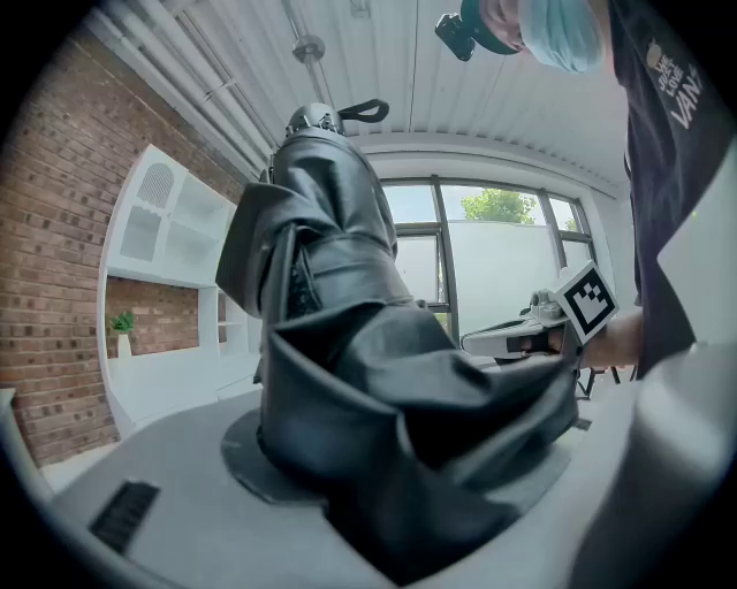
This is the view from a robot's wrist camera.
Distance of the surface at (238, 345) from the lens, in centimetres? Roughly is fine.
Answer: 121
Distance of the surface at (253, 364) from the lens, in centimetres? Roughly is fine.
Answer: 98
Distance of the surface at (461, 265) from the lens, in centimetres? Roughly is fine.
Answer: 174
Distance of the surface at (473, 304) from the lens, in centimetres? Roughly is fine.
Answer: 168
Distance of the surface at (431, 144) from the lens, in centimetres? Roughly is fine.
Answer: 145
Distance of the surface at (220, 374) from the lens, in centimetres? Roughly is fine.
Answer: 74
